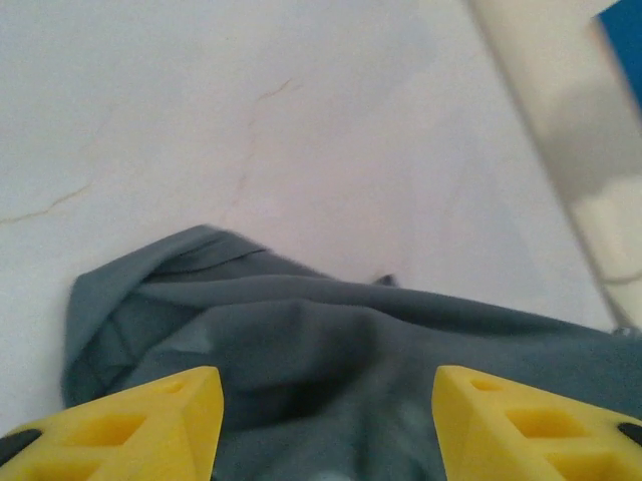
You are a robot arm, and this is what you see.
> Give the 3D distance separating the spot at pixel <230, 34> and the spot at pixel <563, 152>. [centimetres] Roughly is fine.
~58 centimetres
> Give the 3D distance separating the spot at pixel <571, 85> and the spot at pixel <70, 241>. [centimetres] Roughly is fine.
~72 centimetres
> Give the 3D distance separating the spot at pixel <191, 171> and the spot at pixel <575, 269>. [centimetres] Roughly is fine.
~59 centimetres
> Which one's further back, the spot at pixel <230, 34> or the spot at pixel <562, 266>?
The spot at pixel <562, 266>
